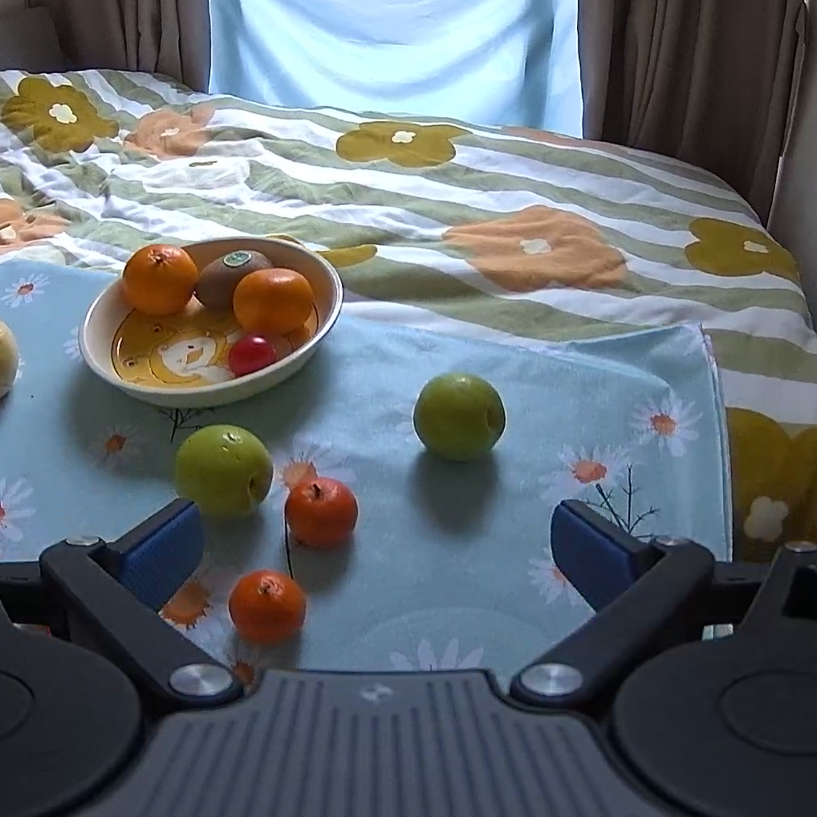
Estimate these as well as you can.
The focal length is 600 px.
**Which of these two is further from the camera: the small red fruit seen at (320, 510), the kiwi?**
kiwi

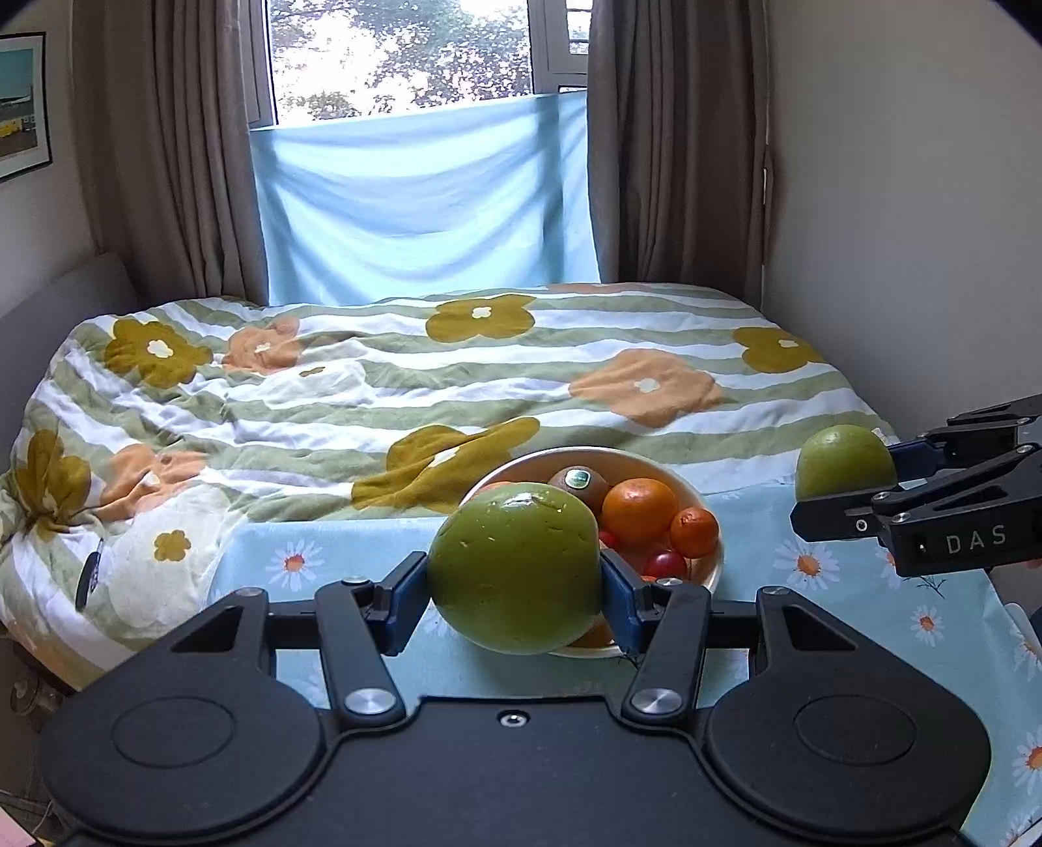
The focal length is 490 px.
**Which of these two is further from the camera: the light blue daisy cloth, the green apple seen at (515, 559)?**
light blue daisy cloth

